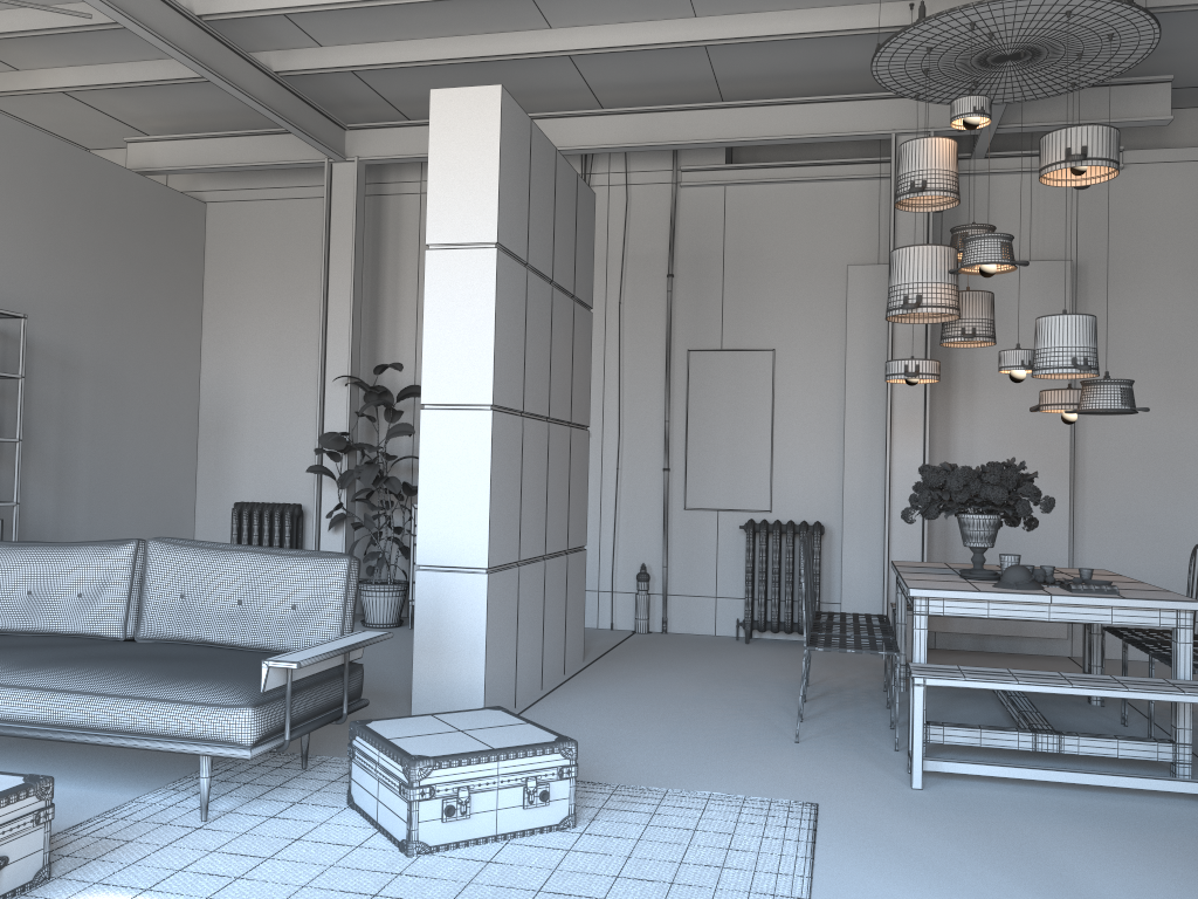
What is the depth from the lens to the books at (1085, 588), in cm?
486.0
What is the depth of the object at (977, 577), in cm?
537.6
